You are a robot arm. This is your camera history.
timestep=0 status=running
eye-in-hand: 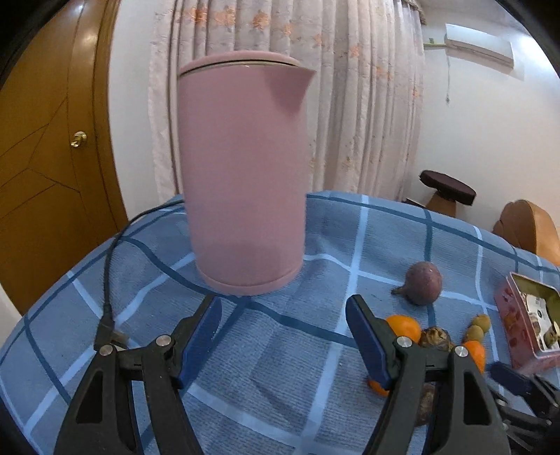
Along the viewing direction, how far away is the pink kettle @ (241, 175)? About 16.0 cm
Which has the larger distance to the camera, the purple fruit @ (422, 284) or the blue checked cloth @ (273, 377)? The purple fruit
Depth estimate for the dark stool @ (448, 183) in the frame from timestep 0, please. About 148.2 cm
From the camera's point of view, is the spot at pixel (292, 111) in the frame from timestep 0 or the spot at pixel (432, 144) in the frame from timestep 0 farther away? The spot at pixel (432, 144) in the frame from timestep 0
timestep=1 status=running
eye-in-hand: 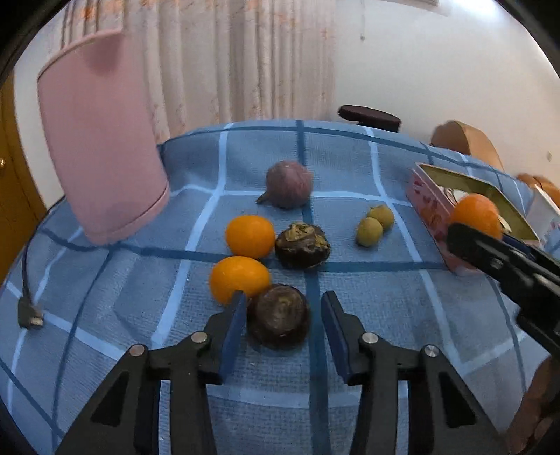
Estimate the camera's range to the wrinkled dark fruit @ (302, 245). About 15.7 cm
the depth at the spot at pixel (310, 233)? About 16.3 cm
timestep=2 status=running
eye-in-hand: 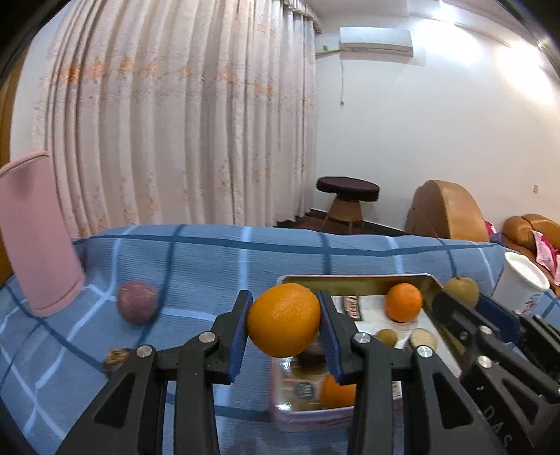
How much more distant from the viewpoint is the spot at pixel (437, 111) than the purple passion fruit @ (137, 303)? About 132.2 cm
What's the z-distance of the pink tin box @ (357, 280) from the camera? About 23.5 cm
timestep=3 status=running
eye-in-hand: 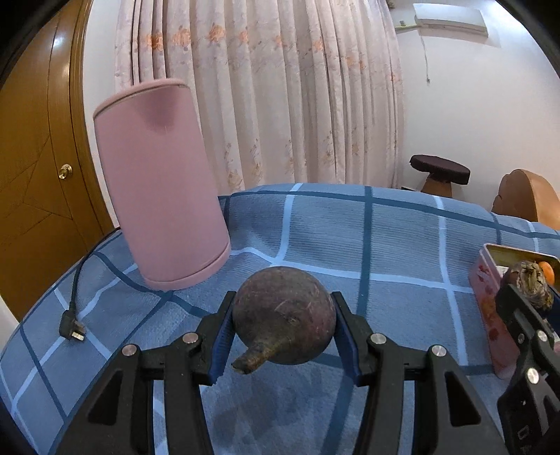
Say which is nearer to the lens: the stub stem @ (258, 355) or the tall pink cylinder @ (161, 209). The stub stem
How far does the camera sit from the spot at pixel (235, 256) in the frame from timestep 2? About 26.8 cm
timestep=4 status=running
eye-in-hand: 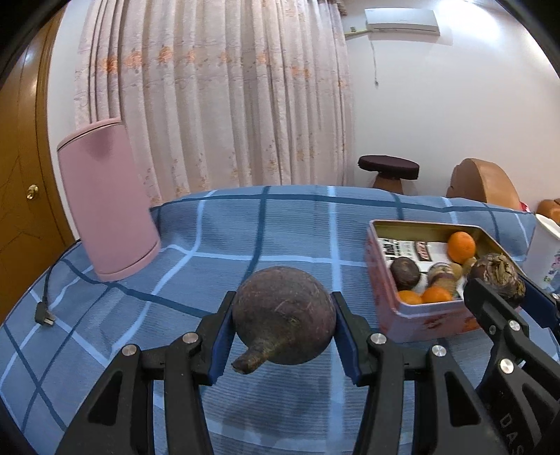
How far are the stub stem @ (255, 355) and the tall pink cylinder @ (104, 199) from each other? About 28.5 cm
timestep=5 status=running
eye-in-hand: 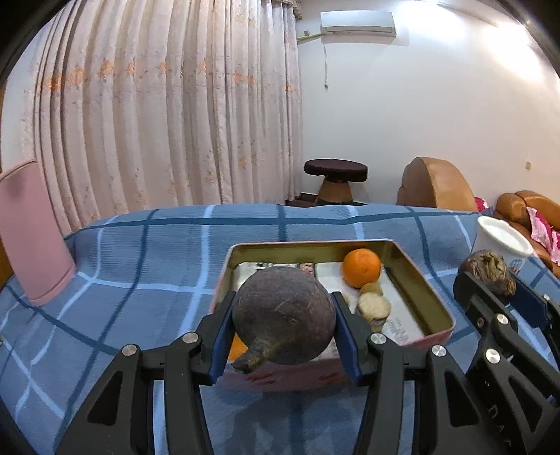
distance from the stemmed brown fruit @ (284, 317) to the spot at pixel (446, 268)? About 30.2 cm
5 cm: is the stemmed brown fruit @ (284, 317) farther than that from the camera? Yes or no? Yes
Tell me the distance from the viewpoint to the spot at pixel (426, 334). About 16.3 cm
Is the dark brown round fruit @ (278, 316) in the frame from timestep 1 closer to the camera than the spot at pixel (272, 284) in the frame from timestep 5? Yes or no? No
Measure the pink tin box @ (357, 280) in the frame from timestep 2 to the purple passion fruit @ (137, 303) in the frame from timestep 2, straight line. About 24.7 cm
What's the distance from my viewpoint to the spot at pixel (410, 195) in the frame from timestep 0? About 226.9 cm
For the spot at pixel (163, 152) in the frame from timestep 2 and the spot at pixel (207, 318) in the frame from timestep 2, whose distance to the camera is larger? The spot at pixel (163, 152) in the frame from timestep 2
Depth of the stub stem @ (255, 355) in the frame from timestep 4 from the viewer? About 7.1 cm
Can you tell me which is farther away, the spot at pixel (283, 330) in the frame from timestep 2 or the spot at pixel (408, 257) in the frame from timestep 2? The spot at pixel (408, 257) in the frame from timestep 2
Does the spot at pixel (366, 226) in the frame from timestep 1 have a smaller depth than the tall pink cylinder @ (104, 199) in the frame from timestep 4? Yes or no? Yes
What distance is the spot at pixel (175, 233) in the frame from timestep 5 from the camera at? About 28.1 cm
